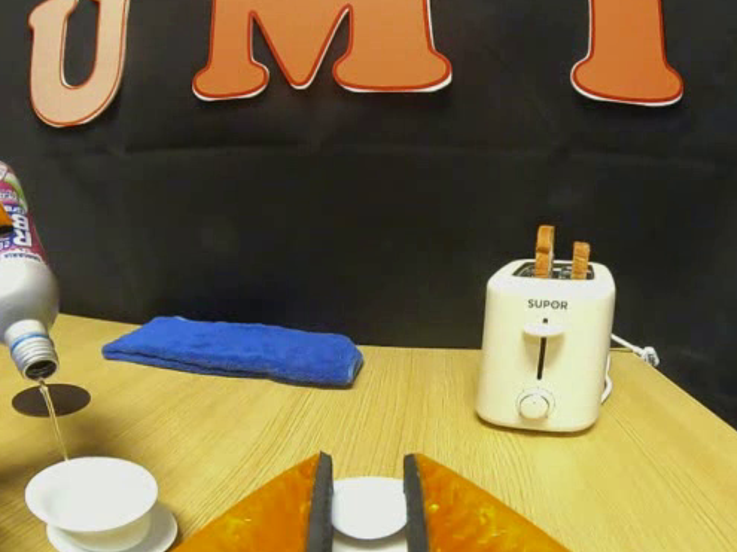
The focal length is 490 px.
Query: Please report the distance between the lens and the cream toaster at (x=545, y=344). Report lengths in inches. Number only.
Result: 14.4
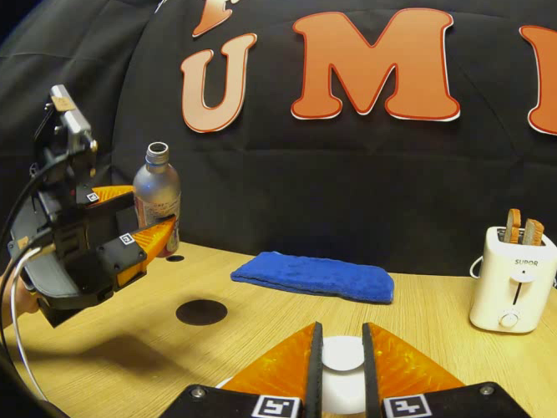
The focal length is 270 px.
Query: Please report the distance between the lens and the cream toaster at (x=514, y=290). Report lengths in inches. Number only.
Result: 9.1
